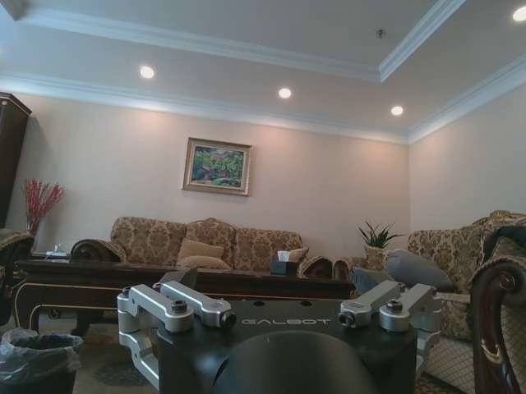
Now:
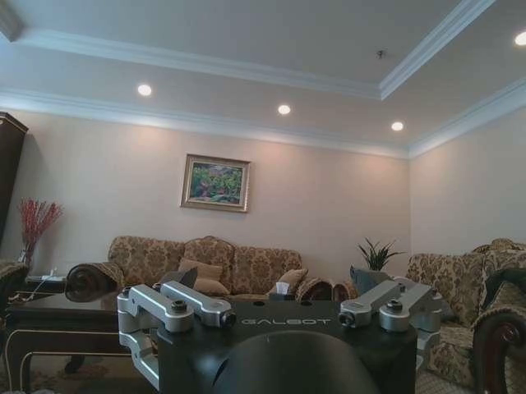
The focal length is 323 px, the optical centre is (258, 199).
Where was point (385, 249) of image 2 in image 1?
[385, 232]
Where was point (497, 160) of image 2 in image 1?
[496, 140]
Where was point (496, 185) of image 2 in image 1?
[495, 165]
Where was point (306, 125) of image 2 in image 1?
[306, 109]
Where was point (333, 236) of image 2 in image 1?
[333, 220]
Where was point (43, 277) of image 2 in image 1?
[47, 253]
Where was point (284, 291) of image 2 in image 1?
[286, 259]
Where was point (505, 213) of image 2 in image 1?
[504, 191]
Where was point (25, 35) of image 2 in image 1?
[29, 14]
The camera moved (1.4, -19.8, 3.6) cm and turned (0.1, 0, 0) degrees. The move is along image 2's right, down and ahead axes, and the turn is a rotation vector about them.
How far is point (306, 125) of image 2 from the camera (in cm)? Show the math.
Match in image 1: (306, 109)
Lens distortion: small
Without the rotation = (306, 109) rotated by (-0.1, 0, 0) degrees = (306, 110)
Parallax in y = 110 - 125 = -15 px
Pixels from centre = 110 - 199 = -89 px
Depth = (focal length * move down - pixels from centre * move ahead) / parallax = (323 * (-19.8) - (-89) * 3.6) / (-15) = (-6395.4 - (-320.4)) / (-15) = -6075 / (-15) = 405.0 cm
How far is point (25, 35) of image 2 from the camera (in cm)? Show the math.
Match in image 1: (29, 14)
Lens distortion: small
Without the rotation = (29, 14) rotated by (-0.1, 0, 0) degrees = (29, 15)
Parallax in y = 15 - 35 = -20 px
Pixels from centre = 15 - 199 = -184 px
Depth = (focal length * move down - pixels from centre * move ahead) / parallax = (323 * (-19.8) - (-184) * 3.6) / (-20) = (-6395.4 - (-662.4)) / (-20) = -5733 / (-20) = 286.6 cm
